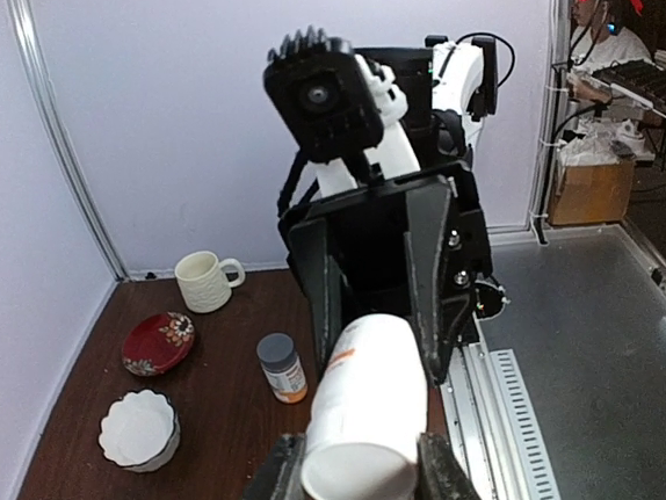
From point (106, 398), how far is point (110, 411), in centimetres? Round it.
9 cm
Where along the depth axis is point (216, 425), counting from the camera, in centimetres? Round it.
54 cm
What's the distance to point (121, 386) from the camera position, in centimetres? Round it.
61 cm
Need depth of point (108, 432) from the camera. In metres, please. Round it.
0.50 m
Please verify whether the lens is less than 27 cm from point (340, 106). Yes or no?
Yes
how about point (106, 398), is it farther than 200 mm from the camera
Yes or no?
Yes
